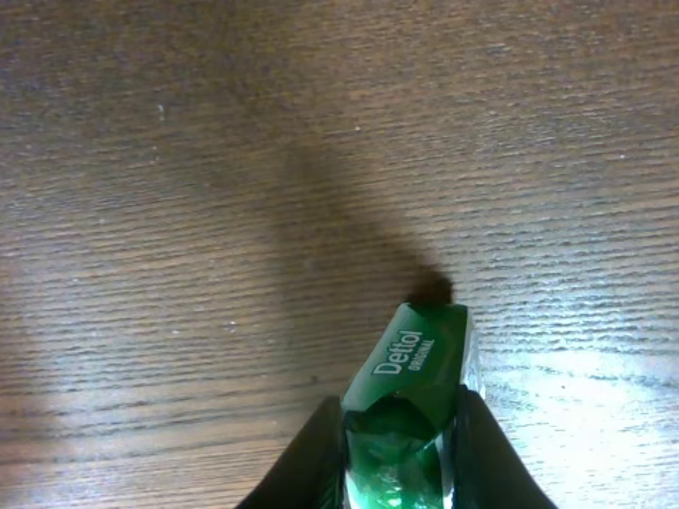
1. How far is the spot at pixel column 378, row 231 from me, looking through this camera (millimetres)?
Estimated at 130 mm.
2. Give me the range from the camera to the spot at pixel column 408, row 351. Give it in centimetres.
About 10.1 cm.
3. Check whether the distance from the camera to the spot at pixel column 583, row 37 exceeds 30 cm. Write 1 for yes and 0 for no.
0
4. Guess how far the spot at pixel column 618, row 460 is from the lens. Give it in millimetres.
I'd estimate 153 mm.
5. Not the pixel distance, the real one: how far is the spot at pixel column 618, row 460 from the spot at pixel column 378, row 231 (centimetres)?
About 12.0 cm apart.
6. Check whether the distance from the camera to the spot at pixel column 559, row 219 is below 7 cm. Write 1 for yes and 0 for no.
0
